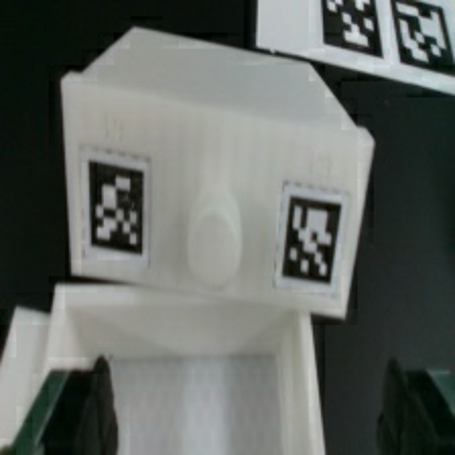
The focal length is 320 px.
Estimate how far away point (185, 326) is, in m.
0.143
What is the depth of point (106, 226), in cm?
12.1
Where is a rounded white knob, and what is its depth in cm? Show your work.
Pixel: (216, 230)
Opposite edges: (187, 239), (240, 239)
Size in the image = 240 − 187 = 53 px
Real size ≈ 1.7 cm
Distance = focal length × real size / size in the image = 320 × 1.7 / 53 = 10.3 cm
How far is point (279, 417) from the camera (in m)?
0.159
